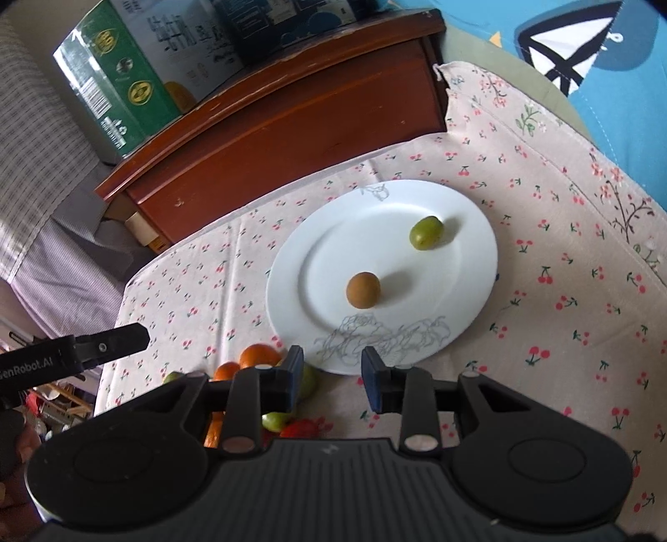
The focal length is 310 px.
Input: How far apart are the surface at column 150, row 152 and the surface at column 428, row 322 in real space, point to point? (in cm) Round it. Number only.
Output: 36
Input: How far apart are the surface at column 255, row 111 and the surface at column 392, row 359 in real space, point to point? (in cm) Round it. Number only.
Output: 30
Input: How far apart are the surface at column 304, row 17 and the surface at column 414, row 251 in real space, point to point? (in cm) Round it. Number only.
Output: 45
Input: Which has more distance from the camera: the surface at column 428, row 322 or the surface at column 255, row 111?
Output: surface at column 255, row 111
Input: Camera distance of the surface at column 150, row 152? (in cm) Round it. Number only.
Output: 31
